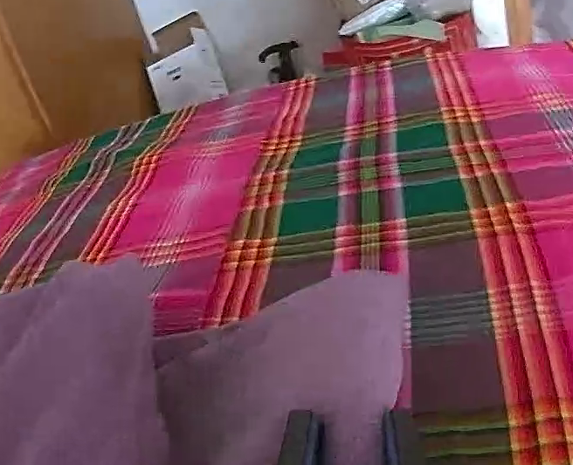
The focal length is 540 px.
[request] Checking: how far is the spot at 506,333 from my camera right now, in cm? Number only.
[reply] 21
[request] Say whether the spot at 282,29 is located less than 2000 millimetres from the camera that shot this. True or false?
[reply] True
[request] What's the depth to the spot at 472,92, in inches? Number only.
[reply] 16
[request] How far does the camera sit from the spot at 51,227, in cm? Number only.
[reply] 45
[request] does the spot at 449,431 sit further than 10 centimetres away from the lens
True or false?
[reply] True
